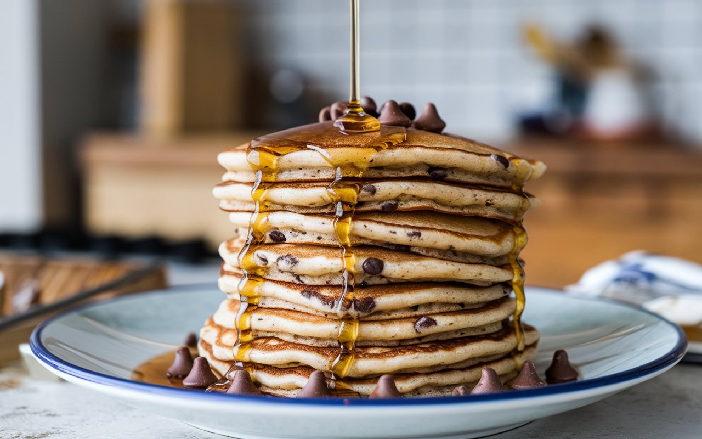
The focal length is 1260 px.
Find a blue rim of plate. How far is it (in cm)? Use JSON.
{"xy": [354, 401], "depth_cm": 43.1}
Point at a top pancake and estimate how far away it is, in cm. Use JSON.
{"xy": [389, 158], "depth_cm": 50.3}
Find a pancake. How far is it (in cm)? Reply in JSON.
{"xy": [372, 260], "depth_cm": 49.7}
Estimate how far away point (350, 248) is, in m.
0.503
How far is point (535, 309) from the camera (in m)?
0.662
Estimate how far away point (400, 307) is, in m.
0.505
